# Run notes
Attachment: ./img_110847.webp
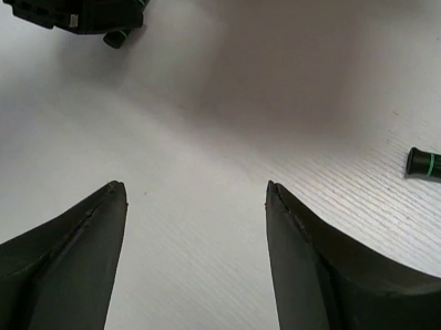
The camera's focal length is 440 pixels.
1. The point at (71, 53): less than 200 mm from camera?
no
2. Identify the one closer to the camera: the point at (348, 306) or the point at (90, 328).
point at (348, 306)
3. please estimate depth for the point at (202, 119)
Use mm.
358
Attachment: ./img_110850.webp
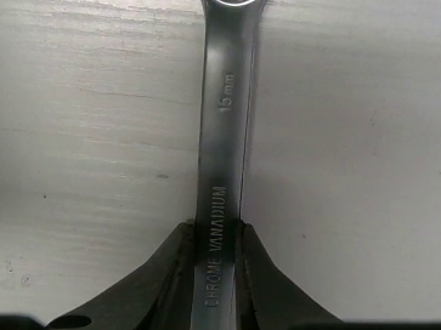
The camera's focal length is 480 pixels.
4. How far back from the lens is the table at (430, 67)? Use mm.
136
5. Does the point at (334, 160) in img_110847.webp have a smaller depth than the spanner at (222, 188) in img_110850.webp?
no
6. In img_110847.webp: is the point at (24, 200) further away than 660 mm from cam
no
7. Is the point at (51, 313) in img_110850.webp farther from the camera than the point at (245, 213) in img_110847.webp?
no
